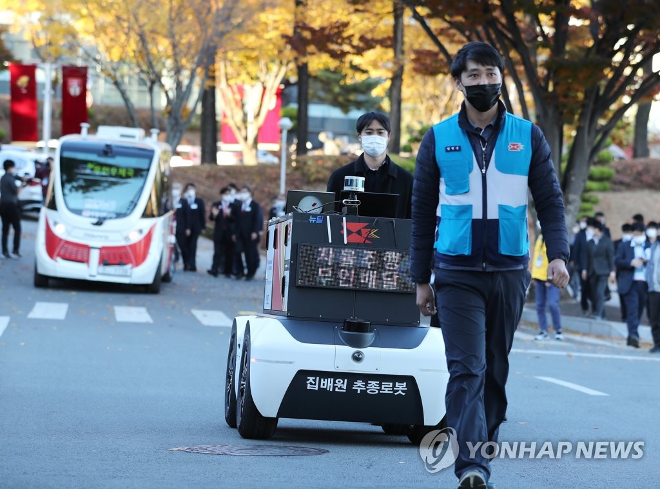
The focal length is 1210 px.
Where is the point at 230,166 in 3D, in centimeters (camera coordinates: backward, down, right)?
(-4188, -270, -346)

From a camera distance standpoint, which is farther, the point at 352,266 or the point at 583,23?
the point at 583,23

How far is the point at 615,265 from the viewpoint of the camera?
19.3 m

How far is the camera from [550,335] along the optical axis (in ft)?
65.0

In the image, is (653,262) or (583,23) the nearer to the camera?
(653,262)

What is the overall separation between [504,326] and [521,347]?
12.0 meters

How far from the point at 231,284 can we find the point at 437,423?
1864cm

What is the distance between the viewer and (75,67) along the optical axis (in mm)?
41094

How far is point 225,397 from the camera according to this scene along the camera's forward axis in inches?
326

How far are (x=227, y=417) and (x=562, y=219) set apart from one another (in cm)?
343

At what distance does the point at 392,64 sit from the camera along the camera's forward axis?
37.4 metres

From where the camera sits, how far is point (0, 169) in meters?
37.0

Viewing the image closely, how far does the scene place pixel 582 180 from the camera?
2406 cm

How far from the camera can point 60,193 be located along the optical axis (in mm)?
22156

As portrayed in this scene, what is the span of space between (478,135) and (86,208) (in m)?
17.4

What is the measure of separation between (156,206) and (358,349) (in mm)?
15920

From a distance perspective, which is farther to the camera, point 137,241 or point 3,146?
point 3,146

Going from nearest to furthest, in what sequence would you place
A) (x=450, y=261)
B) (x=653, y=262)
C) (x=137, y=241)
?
(x=450, y=261) → (x=653, y=262) → (x=137, y=241)

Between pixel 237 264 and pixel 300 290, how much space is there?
20093 millimetres

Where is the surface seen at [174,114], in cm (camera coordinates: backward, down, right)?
(-3503, -377, -452)

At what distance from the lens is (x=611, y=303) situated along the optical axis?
1096 inches

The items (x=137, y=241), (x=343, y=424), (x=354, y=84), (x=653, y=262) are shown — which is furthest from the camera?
(x=354, y=84)

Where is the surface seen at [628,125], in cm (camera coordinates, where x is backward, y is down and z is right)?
(-5172, -510, 1278)
